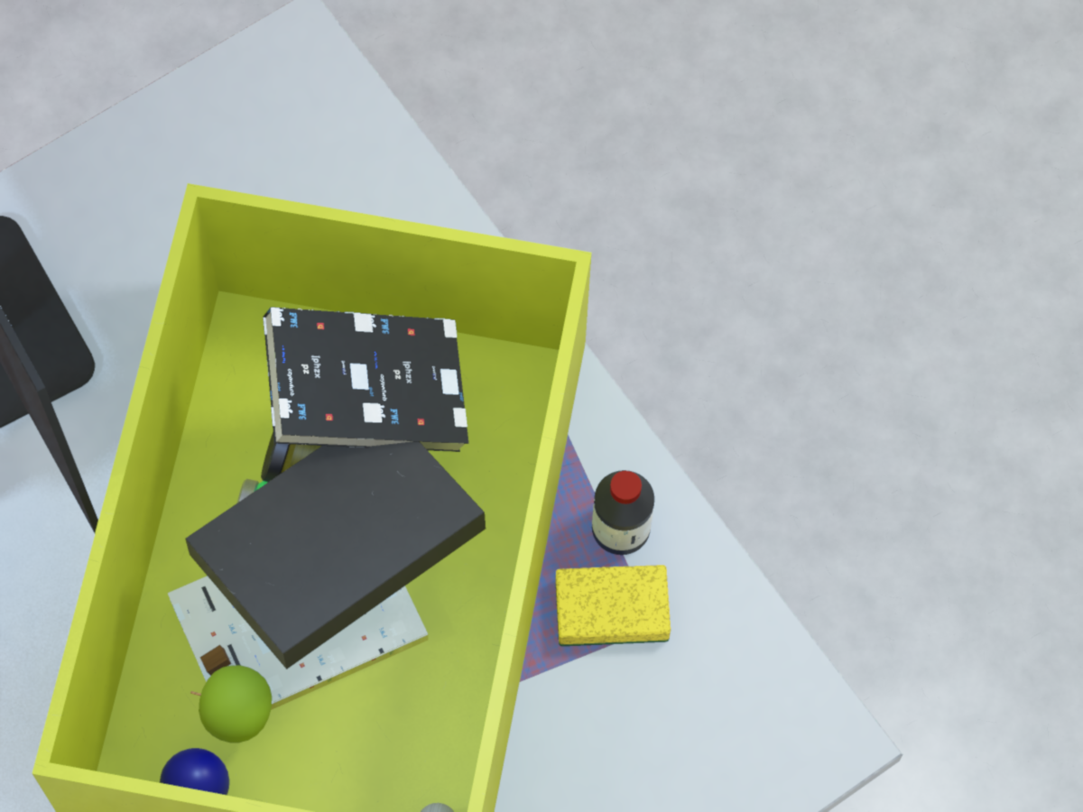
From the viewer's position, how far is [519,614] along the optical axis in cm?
246.6

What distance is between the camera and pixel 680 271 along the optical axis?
3613 mm

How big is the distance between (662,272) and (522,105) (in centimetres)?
31.6

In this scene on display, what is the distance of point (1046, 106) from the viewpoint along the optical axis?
371.6 cm

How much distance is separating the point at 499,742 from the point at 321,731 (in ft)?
0.768

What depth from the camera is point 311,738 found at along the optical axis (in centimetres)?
264.2

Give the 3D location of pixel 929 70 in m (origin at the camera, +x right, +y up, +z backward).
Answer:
(0.536, 0.464, -3.735)

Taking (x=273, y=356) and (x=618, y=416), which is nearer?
(x=273, y=356)

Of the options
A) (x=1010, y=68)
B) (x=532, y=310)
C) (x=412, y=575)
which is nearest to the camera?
(x=412, y=575)

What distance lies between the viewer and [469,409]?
2.778 m

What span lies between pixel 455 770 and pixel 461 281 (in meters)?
0.484

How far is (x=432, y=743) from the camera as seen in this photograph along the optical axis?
8.666ft

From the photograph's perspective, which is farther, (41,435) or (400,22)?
(400,22)

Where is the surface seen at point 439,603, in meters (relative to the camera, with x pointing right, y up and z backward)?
(-0.102, -0.197, -2.697)

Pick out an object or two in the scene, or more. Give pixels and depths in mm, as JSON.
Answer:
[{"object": "sponge", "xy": [613, 605], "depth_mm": 2669}, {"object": "bottle", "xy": [623, 512], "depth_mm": 2635}]

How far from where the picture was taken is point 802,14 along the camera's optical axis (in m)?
3.767

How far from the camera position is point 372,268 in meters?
2.704

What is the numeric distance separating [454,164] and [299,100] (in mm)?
766
